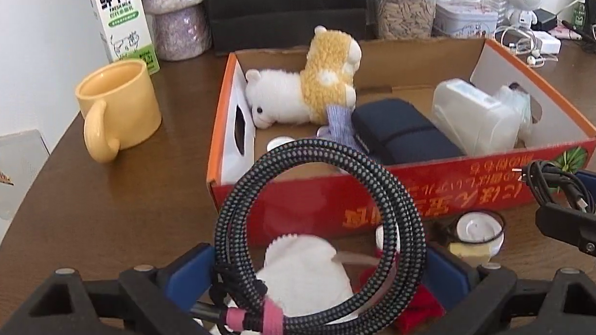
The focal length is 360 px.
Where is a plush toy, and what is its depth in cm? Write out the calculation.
Position in the image: (278, 96)
Opposite edges: (253, 118), (360, 50)
Span in pixels = √((360 − 253)² + (118 − 50)²) = 127 px
Actual span ≈ 13.7 cm
Distance from the camera = focal length × actual span ÷ span in pixels = 360 × 13.7 ÷ 127 = 38.8 cm
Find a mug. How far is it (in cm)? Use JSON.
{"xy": [116, 97], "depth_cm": 34.8}
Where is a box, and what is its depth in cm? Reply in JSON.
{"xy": [314, 199], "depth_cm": 24.4}
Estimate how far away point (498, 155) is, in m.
0.241
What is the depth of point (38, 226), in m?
0.293
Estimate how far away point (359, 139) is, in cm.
35.3
